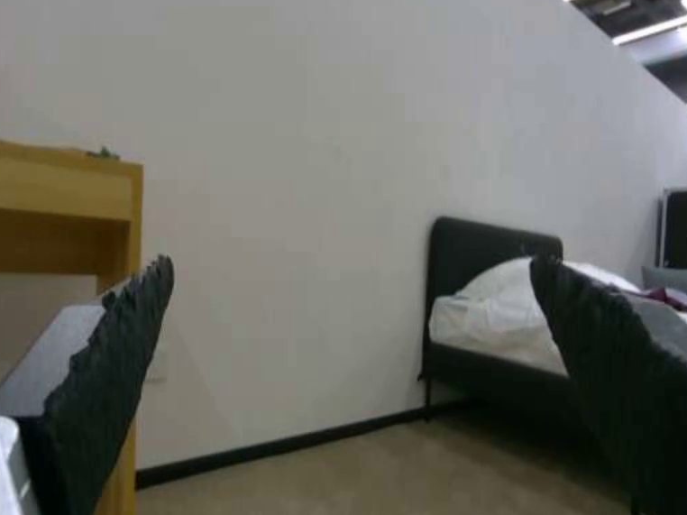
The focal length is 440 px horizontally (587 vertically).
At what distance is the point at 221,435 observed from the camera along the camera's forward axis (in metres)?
1.655

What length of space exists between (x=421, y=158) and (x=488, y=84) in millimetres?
684

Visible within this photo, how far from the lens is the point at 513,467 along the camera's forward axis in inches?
75.16

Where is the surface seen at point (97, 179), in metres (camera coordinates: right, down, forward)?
(-0.582, -0.138, 1.011)

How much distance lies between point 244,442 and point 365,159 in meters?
1.102

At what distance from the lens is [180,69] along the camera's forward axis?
154.9 centimetres

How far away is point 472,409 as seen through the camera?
2578mm

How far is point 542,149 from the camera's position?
10.214ft

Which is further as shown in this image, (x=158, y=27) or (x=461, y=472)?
(x=461, y=472)

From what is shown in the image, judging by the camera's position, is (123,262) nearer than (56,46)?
Yes

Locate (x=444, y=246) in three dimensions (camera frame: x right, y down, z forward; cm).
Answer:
(53.9, -4.1, 241.6)

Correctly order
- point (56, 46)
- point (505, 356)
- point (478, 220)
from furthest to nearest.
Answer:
point (478, 220)
point (505, 356)
point (56, 46)

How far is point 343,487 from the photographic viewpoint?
1.628 m

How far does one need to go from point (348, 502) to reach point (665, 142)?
4.664m

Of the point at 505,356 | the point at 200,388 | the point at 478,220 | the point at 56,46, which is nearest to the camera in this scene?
the point at 56,46

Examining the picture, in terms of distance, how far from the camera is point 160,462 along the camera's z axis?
1.505 m

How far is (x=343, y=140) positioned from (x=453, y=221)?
79.0 centimetres

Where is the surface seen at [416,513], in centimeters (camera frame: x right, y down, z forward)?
(24.8, 66.3, 150.9)

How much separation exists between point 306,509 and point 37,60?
4.441 ft

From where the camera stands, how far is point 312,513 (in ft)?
4.738

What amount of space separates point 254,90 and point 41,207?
939 mm

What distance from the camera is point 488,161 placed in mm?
2722

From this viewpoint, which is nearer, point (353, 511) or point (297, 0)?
point (353, 511)
